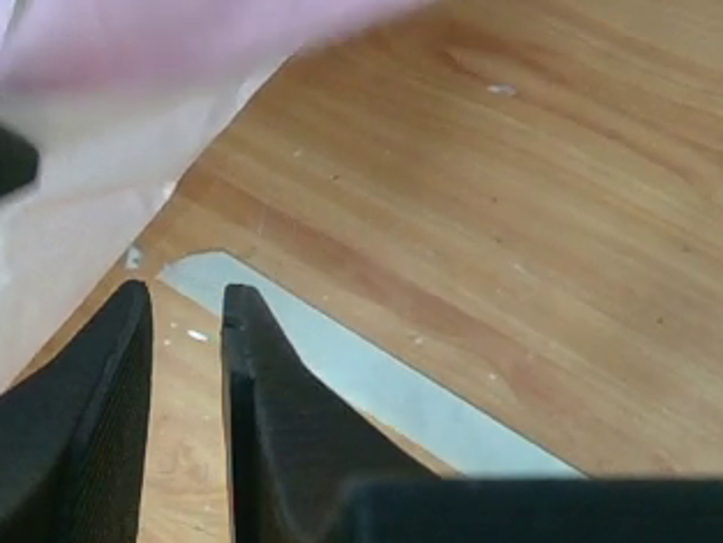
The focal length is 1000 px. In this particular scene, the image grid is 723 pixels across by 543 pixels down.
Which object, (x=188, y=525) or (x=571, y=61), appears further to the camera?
(x=188, y=525)

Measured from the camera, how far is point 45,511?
0.068m

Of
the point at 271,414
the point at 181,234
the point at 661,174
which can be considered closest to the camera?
the point at 271,414

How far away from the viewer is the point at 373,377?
38.8cm

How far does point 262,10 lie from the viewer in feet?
0.723

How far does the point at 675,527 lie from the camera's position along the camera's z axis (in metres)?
0.035

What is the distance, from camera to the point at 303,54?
388mm

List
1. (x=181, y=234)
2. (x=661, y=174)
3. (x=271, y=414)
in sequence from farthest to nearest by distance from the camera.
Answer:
(x=181, y=234) > (x=661, y=174) > (x=271, y=414)

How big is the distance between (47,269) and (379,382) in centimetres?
13.5

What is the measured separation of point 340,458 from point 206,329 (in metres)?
0.321

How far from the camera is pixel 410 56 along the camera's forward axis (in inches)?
14.98

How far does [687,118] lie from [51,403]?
1.021 feet

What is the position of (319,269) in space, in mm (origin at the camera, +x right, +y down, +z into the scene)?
(-17, -1, 390)

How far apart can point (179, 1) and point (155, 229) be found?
18.9cm

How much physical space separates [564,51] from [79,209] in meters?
0.191

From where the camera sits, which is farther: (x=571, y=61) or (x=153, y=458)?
(x=153, y=458)

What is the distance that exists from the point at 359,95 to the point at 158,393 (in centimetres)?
14.5

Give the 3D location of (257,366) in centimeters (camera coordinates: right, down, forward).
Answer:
(-1.1, 1.0, 10.8)

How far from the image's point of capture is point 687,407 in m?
0.368

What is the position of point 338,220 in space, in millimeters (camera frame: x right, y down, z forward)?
(-10, -20, 388)

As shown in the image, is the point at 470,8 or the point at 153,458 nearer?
the point at 470,8

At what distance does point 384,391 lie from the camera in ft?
1.271

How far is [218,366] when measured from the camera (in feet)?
1.312
